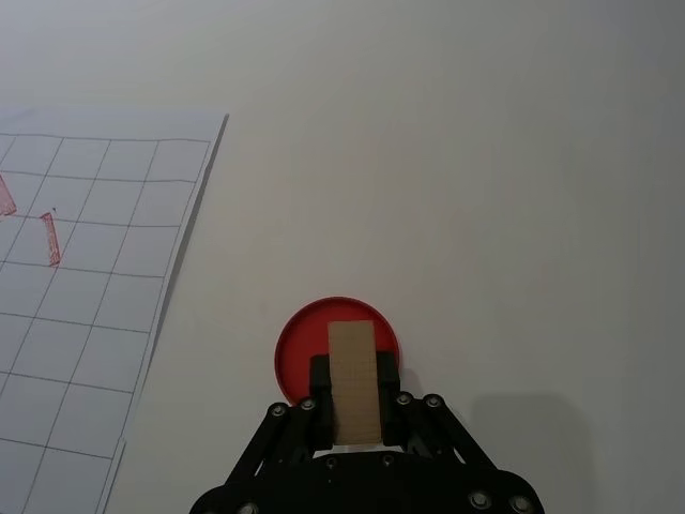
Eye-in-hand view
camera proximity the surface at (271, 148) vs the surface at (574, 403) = surface at (574, 403)
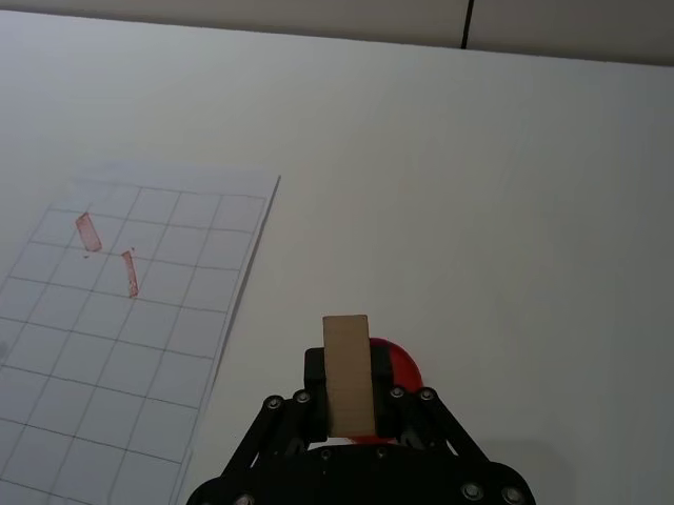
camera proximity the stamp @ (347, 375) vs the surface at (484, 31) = stamp @ (347, 375)
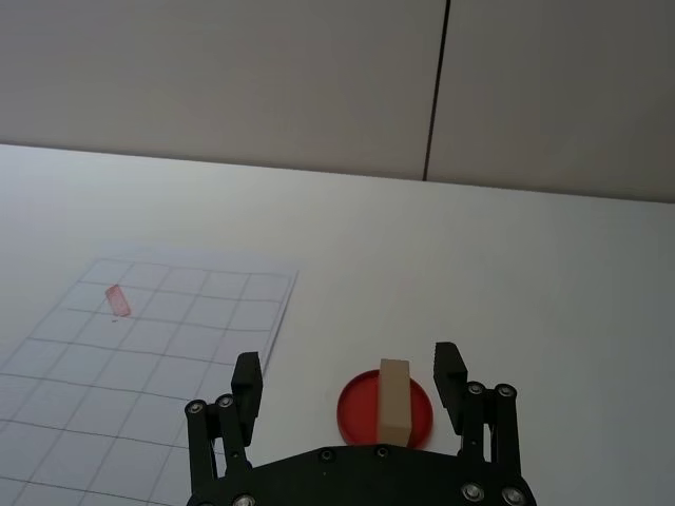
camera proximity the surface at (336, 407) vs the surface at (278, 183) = surface at (336, 407)
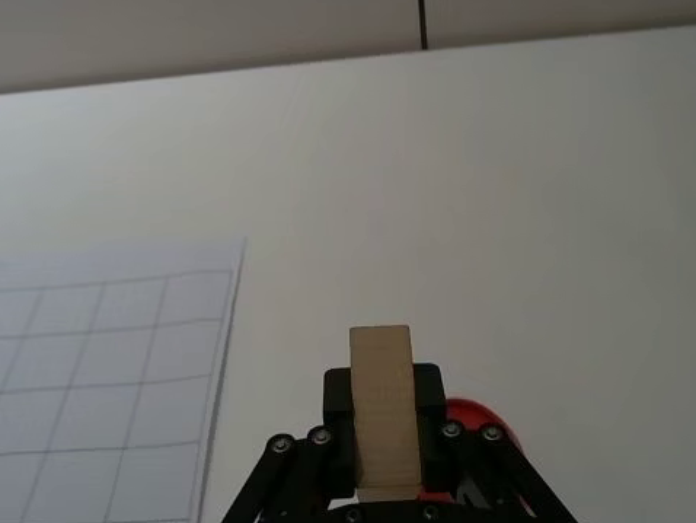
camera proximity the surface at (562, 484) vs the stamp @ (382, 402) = stamp @ (382, 402)
